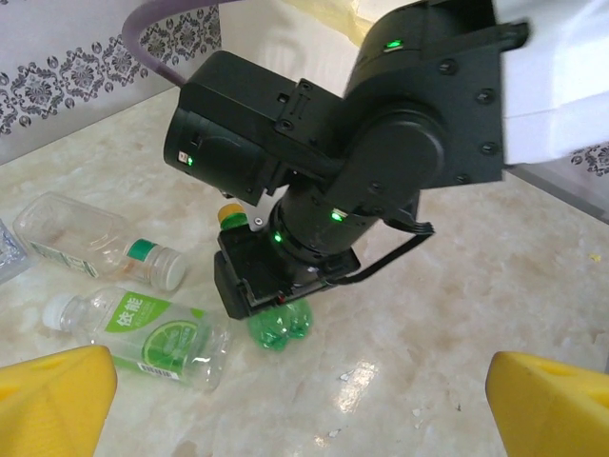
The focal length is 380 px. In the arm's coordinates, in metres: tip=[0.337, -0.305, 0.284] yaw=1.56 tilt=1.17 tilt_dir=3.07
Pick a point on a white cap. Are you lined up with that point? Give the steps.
White cap: at (55, 307)
Spot straight below the gripper: below the picture
Error right in the picture ≈ -0.199 m
Error up in the picture ≈ 0.138 m
Picture right, in the arm's axes = (cos(yaw), sin(yaw)) = (cos(1.56), sin(1.56)) = (0.011, 1.000)
Picture up, in the arm's axes = (-sin(yaw), cos(yaw)) = (-1.000, 0.011)
Move = error right × picture right + error up × picture up = -0.199 × (0.011, 1.000) + 0.138 × (-1.000, 0.011) = (-0.140, -0.197) m
Goal = tip + move = (0.337, -0.305) + (-0.140, -0.197) = (0.197, -0.502) m
Distance to move = √((-0.140)² + (-0.197)²) = 0.242 m
Lined up (within 0.02 m)? 0.242 ≥ 0.02, so no
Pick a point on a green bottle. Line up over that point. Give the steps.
Green bottle: at (271, 327)
Spot straight below the gripper: below the picture
Error right in the picture ≈ 0.004 m
Error up in the picture ≈ 0.122 m
Picture right, in the arm's axes = (cos(yaw), sin(yaw)) = (cos(1.56), sin(1.56)) = (0.011, 1.000)
Picture up, in the arm's axes = (-sin(yaw), cos(yaw)) = (-1.000, 0.011)
Move = error right × picture right + error up × picture up = 0.004 × (0.011, 1.000) + 0.122 × (-1.000, 0.011) = (-0.122, 0.005) m
Goal = tip + move = (0.337, -0.305) + (-0.122, 0.005) = (0.215, -0.300) m
Distance to move = √((-0.122)² + 0.005²) = 0.122 m
Lined up already (within 0.02 m)? 0.122 ≥ 0.02, so no
